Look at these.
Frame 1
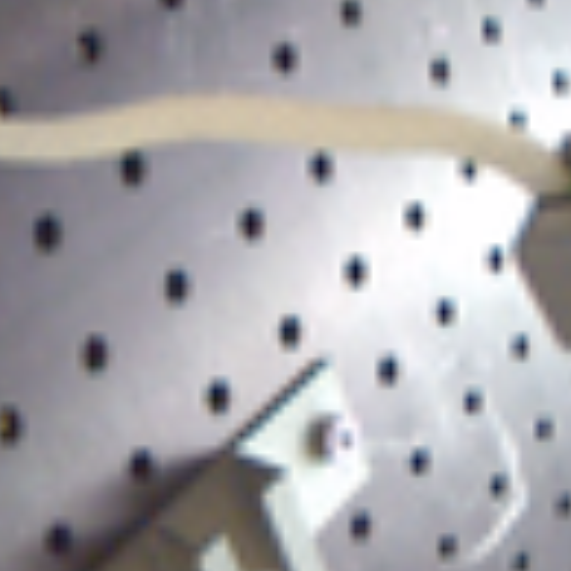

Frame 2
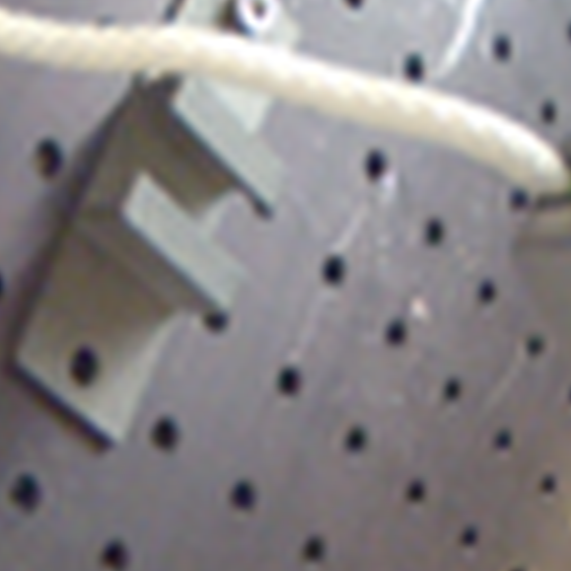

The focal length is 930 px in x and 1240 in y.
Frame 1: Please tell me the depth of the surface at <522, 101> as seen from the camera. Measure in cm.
29.5 centimeters
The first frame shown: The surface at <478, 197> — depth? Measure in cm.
28.6 centimeters
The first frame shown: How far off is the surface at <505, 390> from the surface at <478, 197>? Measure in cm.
4.9 centimeters
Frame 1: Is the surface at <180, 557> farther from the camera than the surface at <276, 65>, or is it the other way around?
the surface at <276, 65>
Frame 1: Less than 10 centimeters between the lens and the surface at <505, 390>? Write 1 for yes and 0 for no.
0
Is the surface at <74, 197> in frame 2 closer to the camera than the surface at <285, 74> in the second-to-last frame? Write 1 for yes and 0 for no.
1
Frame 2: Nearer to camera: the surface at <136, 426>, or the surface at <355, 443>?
the surface at <136, 426>
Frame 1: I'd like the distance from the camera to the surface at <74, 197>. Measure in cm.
21.8 centimeters
